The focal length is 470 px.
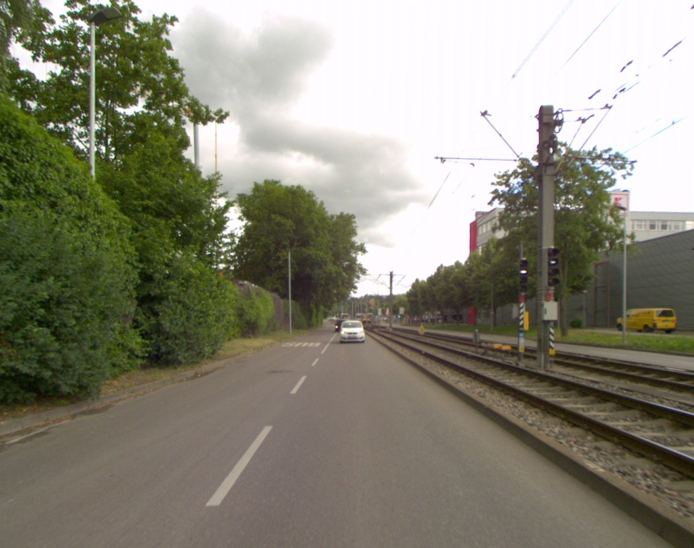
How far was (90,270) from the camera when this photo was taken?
7884 mm

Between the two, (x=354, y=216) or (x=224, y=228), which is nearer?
(x=224, y=228)

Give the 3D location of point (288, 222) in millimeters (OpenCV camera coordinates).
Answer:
(-6038, -5041, 48320)

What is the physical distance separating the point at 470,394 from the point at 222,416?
16.0ft

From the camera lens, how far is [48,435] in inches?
275

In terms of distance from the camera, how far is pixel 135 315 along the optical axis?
12.7 m

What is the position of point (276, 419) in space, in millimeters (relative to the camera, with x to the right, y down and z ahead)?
(-1229, 2501, 7809)

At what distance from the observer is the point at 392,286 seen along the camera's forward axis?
2351 inches

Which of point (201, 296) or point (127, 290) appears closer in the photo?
point (127, 290)

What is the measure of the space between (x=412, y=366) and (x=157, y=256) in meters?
8.37

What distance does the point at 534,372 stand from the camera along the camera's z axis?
12800mm

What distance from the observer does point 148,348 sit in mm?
12096

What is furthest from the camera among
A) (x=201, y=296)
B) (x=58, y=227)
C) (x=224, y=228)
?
(x=224, y=228)

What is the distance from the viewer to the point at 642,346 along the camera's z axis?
2533cm

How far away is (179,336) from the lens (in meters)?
13.0

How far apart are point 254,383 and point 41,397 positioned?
576cm

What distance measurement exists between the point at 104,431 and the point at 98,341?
79.8 inches

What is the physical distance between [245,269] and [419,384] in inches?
2452

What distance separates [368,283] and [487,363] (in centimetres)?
4462

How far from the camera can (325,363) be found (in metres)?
17.3

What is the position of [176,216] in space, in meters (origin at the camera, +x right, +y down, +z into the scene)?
(-5.23, -1.71, 14.52)

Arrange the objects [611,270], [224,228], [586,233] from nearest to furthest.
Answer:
[224,228] < [586,233] < [611,270]

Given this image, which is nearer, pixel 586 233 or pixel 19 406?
pixel 19 406
